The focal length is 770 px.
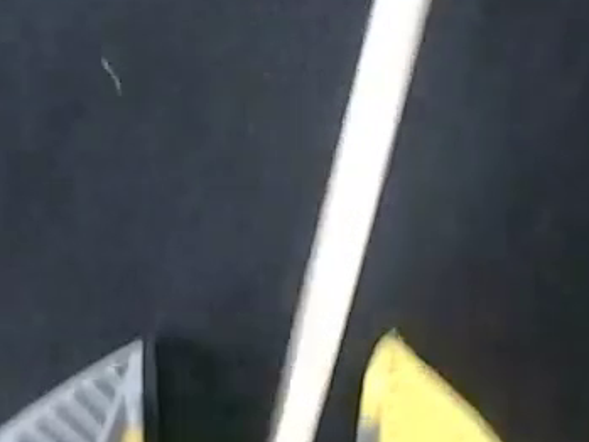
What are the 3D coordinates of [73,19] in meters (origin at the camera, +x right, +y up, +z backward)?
(-0.036, 0.033, -0.124)

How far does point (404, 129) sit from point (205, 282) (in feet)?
0.138

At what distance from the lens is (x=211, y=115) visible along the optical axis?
129 mm

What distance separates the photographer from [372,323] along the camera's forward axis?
13.4 cm

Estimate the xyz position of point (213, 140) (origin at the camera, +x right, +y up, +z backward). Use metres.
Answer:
(-0.014, 0.014, -0.129)

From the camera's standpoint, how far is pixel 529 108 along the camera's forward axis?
5.22 inches

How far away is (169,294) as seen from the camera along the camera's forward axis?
13.1cm

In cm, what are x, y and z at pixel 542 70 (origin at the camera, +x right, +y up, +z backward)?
(4.0, 2.4, -13.2)

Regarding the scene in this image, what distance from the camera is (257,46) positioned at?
12.8 cm

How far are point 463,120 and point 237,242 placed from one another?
0.138ft

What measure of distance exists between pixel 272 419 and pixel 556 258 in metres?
0.055

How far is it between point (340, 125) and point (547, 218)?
0.038 metres

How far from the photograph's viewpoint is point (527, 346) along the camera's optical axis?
13.7 cm

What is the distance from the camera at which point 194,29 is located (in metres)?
0.127

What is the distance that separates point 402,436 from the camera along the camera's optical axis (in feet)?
0.357

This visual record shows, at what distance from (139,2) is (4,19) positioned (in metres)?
0.022

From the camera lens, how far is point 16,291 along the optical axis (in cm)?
12.7
